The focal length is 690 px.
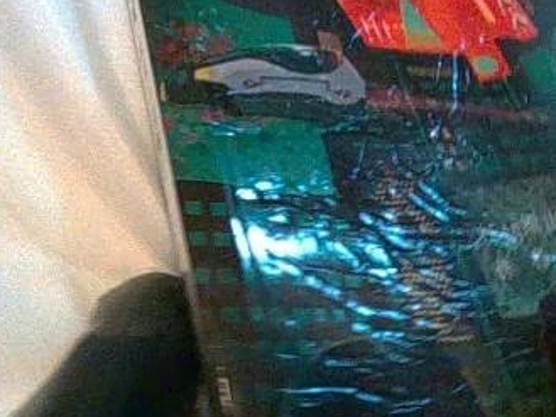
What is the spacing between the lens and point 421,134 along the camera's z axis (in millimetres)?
105

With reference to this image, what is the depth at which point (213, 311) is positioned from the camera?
0.289ft

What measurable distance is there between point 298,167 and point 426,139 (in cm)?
2.1

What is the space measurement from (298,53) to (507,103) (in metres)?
0.035

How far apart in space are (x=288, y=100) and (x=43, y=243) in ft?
0.136

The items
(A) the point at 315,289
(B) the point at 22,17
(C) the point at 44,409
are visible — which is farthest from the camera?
(B) the point at 22,17

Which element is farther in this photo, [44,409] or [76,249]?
[76,249]

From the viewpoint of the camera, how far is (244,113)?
10.2 cm

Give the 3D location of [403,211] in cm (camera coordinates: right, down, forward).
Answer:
(1.8, 0.1, 9.9)

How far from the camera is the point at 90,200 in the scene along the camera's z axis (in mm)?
104

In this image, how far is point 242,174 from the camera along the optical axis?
0.097m

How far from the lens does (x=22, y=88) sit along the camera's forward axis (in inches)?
4.45

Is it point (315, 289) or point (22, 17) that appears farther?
point (22, 17)

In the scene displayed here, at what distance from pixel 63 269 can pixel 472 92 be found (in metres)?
0.069

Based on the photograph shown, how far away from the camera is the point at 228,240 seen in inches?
3.65

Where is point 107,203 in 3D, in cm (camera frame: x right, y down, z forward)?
(-2.5, 0.0, 10.3)

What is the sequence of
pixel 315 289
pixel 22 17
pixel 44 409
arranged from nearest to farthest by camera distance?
pixel 44 409 < pixel 315 289 < pixel 22 17

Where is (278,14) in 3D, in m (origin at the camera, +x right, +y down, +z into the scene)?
(0.000, -0.030, 0.110)

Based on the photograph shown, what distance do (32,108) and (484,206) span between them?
0.072 metres

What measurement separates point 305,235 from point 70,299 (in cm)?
3.4

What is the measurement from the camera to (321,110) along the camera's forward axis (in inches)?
4.08

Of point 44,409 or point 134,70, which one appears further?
point 134,70

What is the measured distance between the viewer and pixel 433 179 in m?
0.102
